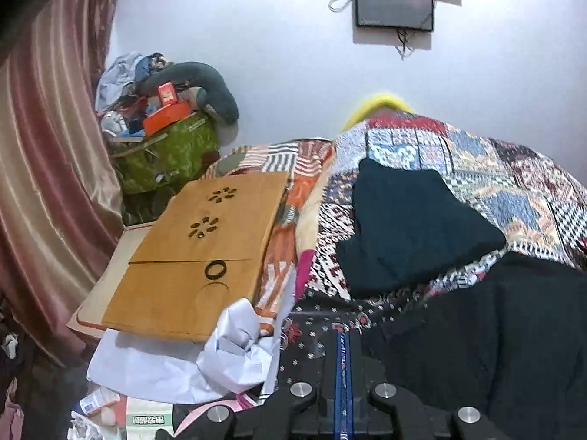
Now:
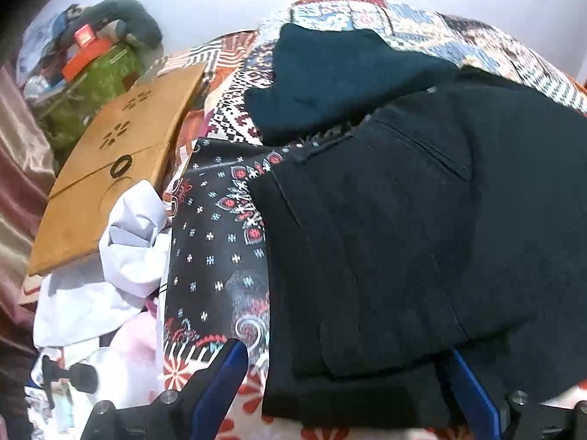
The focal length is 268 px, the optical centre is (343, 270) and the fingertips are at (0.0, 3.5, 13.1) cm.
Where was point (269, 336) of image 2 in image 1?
out of view
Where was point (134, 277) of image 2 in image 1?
[233, 378]
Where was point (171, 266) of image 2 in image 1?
[278, 387]
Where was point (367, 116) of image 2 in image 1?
[431, 282]
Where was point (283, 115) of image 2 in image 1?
[370, 279]
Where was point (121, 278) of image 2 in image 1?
[220, 376]
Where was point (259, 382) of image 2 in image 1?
out of view
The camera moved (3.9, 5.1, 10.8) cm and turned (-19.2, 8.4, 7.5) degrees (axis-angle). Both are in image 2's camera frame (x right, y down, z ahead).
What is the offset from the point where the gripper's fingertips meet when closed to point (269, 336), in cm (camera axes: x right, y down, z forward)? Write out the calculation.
Match in image 1: out of view, so can't triangulate
Estimated depth ≈ 15.7 cm
Right of the camera ≈ -4.6 cm
Down from the camera ≈ 4.1 cm
Offset = (right, down, depth) - fingertips = (-4.6, 4.1, 15.7) - (0.0, 3.5, 13.1) = (-4.6, 0.6, 2.6) cm
Would the fingertips close on that exact spot? no
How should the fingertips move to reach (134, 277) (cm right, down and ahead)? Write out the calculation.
Match in image 1: (233, 378)
Lens distortion: too large to triangulate
Estimated depth ≈ 21.8 cm
Right of the camera ≈ -22.0 cm
Down from the camera ≈ 0.8 cm
Offset = (right, down, depth) - fingertips = (-22.0, 0.8, 21.8) - (0.0, 3.5, 13.1) = (-22.0, -2.7, 8.7) cm
Would the fingertips close on that exact spot? no
